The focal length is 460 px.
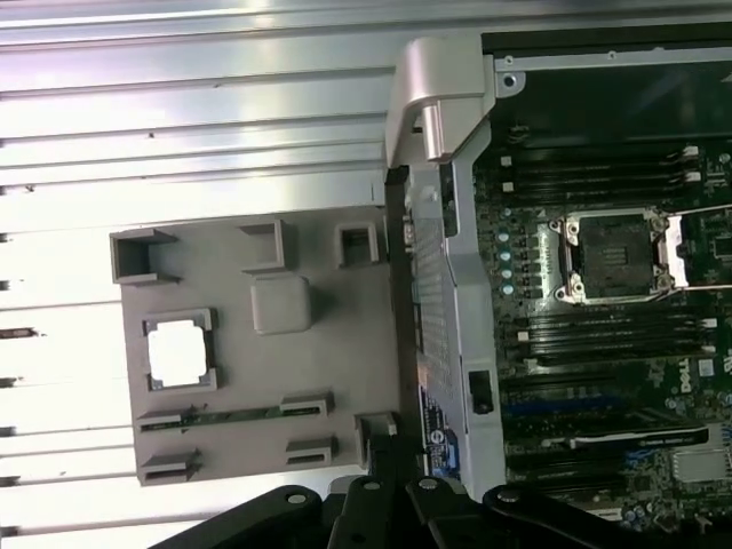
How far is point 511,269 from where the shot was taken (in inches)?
14.14

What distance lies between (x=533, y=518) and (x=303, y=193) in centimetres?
31.9

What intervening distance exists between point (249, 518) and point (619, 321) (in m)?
0.351

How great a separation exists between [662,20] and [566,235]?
22.2 centimetres

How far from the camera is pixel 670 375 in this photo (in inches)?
14.22

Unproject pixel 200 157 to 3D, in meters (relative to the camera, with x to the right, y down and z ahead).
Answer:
(-0.137, -0.104, 0.379)

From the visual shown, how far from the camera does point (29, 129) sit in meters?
0.376

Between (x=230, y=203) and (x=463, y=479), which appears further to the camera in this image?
(x=230, y=203)

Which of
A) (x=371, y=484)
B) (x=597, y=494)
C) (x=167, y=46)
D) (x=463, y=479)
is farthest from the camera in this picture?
(x=167, y=46)

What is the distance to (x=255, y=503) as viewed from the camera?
0.101 meters

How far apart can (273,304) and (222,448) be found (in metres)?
0.193

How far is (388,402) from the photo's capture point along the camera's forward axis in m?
0.367

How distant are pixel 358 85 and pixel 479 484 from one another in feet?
1.051

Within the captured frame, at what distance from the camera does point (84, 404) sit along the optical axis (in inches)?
14.48

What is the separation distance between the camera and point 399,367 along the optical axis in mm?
366

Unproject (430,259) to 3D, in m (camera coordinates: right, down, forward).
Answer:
(0.040, -0.013, 0.270)

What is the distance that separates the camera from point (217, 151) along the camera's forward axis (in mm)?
379

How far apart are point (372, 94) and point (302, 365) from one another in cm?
23.4

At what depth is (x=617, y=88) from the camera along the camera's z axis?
0.817 ft

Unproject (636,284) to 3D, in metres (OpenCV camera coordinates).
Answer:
(0.219, 0.002, 0.361)

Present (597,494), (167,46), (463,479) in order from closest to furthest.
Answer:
(463,479), (597,494), (167,46)

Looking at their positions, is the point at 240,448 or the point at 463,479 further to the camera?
the point at 240,448

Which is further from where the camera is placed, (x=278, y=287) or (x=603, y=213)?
(x=603, y=213)
